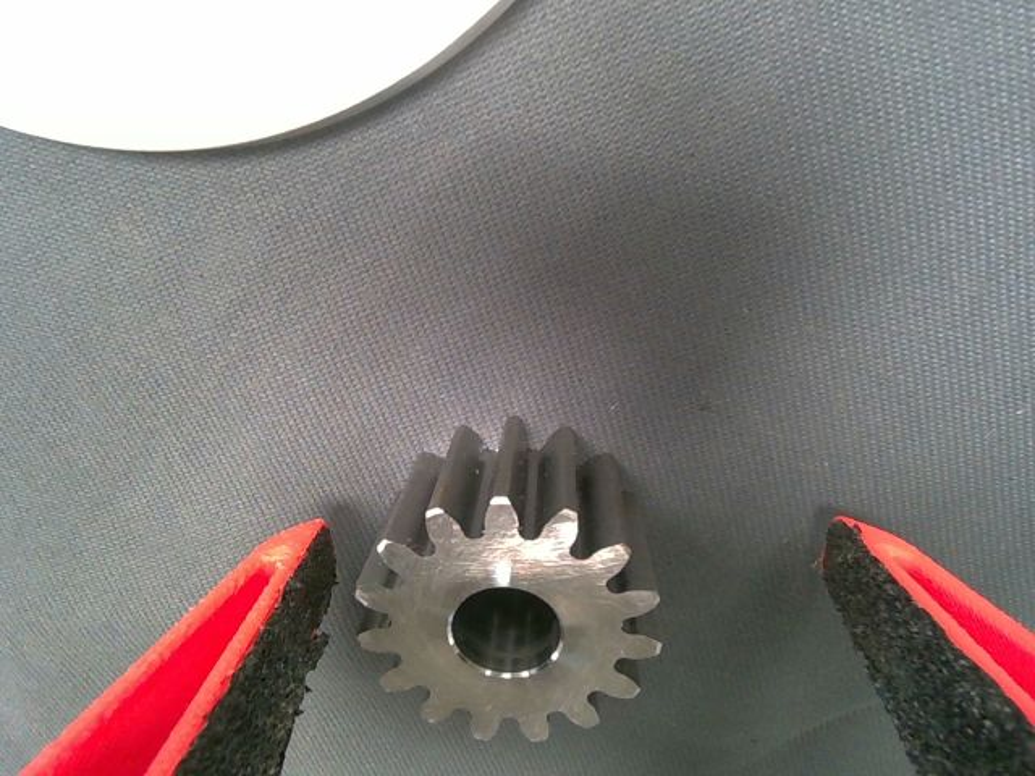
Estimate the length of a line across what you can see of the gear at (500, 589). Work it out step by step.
Actual span ≈ 4.5 cm
Endpoints: (457, 432), (542, 739)
Apparent span = √((542 - 457)² + (739 - 432)²) = 319 px
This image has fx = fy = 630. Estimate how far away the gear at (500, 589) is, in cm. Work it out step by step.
Distance = focal length × actual span / apparent span = 630 × 4.5 / 319 = 8.9 cm
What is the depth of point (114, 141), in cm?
8.0
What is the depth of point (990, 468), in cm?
9.5
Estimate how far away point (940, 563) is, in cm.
10.1
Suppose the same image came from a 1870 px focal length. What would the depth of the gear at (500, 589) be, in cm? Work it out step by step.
Distance = focal length × actual span / apparent span = 1870 × 4.5 / 319 = 26.4 cm
